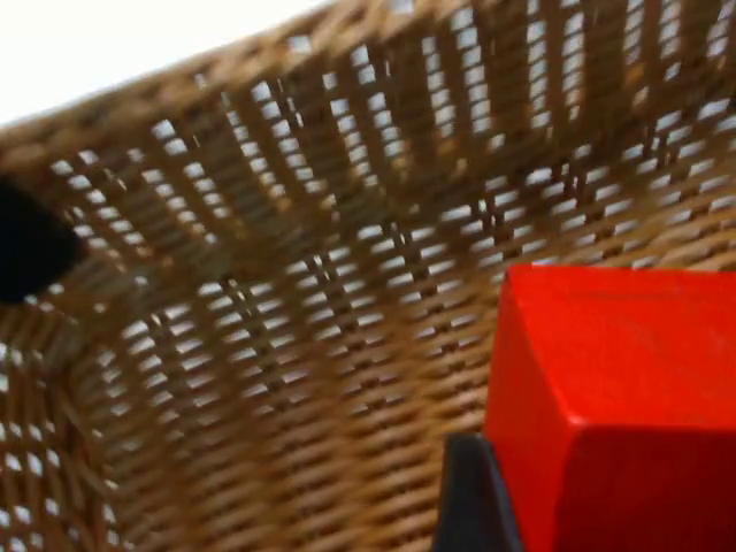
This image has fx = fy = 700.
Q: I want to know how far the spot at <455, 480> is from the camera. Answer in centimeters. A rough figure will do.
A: roughly 10 centimeters
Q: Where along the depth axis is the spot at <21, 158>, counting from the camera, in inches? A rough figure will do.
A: roughly 7 inches
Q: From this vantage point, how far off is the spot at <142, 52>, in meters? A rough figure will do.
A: roughly 0.27 meters
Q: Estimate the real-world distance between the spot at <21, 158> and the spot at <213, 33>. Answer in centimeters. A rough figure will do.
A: roughly 13 centimeters
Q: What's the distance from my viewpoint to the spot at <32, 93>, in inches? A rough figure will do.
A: roughly 11 inches
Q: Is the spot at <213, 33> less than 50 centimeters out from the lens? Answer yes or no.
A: yes
